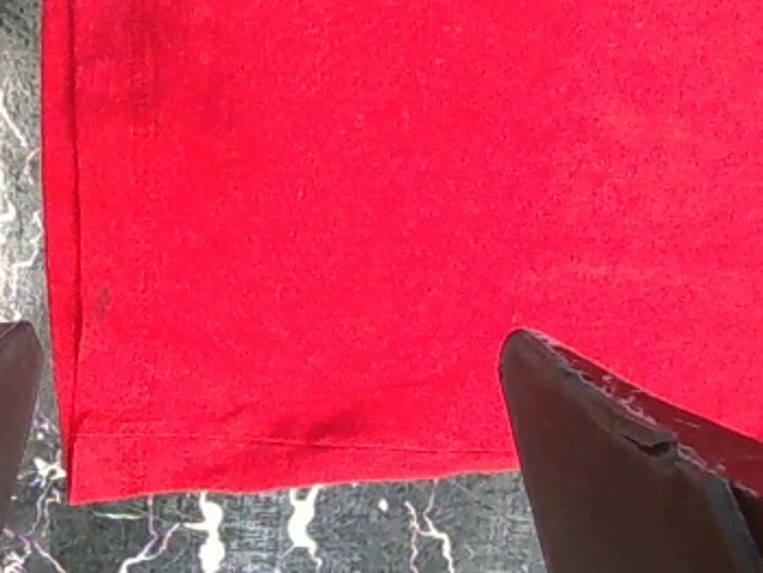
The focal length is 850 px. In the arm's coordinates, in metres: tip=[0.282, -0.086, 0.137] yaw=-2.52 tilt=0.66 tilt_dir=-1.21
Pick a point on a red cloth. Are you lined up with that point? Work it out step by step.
Red cloth: at (467, 29)
Going straight down, the gripper lands at: (196, 214)
Error right in the picture ~ 0.087 m
Error up in the picture ~ 0.058 m
Picture right, in the arm's axes = (cos(yaw), sin(yaw)) = (cos(-2.52), sin(-2.52)) = (-0.813, -0.582)
Picture up, in the arm's axes = (-sin(yaw), cos(yaw)) = (0.582, -0.813)
Move = error right * picture right + error up * picture up = 0.087 * (-0.813, -0.582) + 0.058 * (0.582, -0.813) = (-0.037, -0.098) m
Target = tip + move = (0.282, -0.086) + (-0.037, -0.098) = (0.245, -0.184) m
Distance to move = sqrt((-0.037)**2 + (-0.098)**2) = 0.105 m
Lined up (within 0.02 m)? 0.105 >= 0.02, so no
